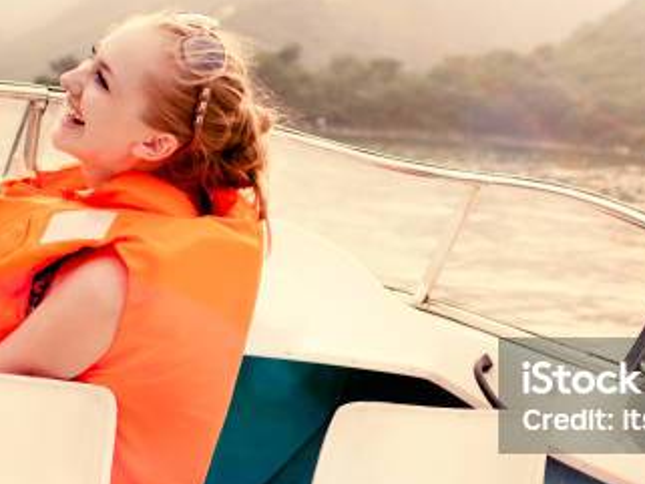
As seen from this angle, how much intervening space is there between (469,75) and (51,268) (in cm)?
5693

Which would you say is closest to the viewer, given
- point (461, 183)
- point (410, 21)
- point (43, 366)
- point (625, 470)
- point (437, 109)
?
point (43, 366)

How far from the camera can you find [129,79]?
5.68 feet

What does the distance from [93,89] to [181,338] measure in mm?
421

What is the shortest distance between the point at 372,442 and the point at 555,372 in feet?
3.01

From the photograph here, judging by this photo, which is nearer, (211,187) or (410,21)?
(211,187)

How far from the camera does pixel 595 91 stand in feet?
188

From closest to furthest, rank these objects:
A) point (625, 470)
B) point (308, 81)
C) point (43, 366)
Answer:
point (43, 366) < point (625, 470) < point (308, 81)

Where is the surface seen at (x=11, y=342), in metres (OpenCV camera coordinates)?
(-0.44, 0.14, 1.60)

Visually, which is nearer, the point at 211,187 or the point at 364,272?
the point at 211,187

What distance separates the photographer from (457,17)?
63.6m

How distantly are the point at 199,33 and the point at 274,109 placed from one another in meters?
0.30

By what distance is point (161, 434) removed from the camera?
1.68 meters

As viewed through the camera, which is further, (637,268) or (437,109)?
(437,109)

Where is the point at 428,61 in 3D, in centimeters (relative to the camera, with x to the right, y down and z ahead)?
(553, -938, 5796)

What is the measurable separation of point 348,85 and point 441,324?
119ft

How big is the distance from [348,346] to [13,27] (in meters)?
62.4

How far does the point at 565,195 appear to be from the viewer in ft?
8.64

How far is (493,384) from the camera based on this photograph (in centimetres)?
262

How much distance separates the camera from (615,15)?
62.6 meters

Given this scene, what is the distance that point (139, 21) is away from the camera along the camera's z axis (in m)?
1.78

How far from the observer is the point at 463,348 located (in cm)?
272

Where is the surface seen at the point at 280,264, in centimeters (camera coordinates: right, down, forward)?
(-12, 6, 313)
